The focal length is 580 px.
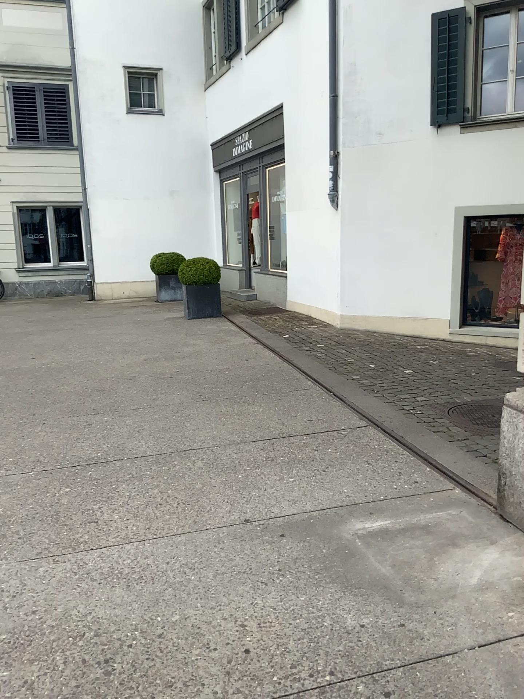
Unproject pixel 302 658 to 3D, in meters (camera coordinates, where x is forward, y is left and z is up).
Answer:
(1.98, -0.14, -1.08)

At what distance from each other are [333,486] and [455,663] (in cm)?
141

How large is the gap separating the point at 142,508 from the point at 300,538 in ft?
2.99

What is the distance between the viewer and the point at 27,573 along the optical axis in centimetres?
257

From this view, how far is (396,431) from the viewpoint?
159 inches

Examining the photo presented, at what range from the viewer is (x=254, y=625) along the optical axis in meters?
2.15

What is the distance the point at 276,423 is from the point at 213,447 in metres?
0.63

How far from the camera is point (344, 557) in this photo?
2574mm

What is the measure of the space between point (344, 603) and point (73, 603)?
1.08 m

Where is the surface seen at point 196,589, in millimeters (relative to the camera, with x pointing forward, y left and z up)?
(2389, 265, -1020)

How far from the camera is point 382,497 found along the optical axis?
3115mm

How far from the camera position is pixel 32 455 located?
3.96 m

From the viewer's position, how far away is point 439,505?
2.99m

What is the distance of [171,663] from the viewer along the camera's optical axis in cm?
199

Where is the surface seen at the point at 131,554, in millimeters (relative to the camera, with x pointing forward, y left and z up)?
(2684, 600, -981)

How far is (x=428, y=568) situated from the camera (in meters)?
2.45
